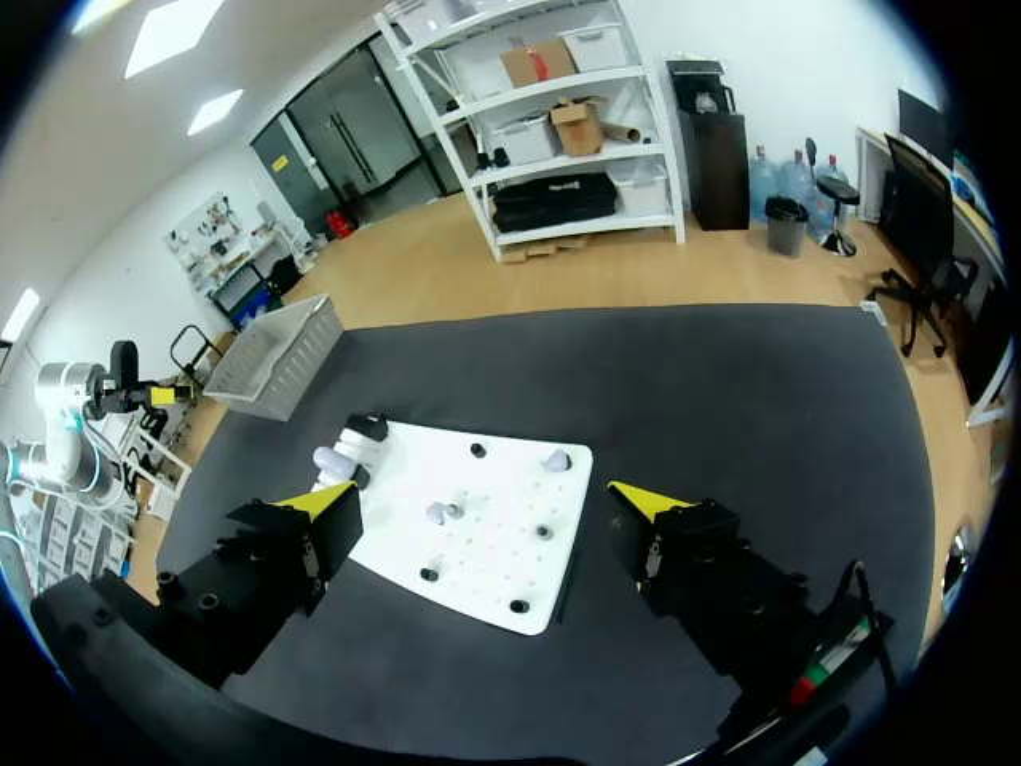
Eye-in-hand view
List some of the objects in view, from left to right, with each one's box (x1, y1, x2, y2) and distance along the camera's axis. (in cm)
white plastic storage box: [204, 295, 343, 421]; 65.1 cm
black bag: [268, 255, 302, 297]; 380.5 cm
white perforated board: [349, 421, 592, 635]; 25.7 cm
white metal shelf: [471, 140, 664, 188]; 132.3 cm
white plastic storage box: [493, 110, 560, 166]; 140.0 cm
black bag: [493, 172, 616, 233]; 180.9 cm
white metal shelf: [496, 212, 676, 247]; 166.3 cm
cardboard box: [550, 99, 605, 156]; 123.8 cm
white plastic storage box: [606, 160, 670, 217]; 145.1 cm
black cabinet: [680, 110, 750, 230]; 116.3 cm

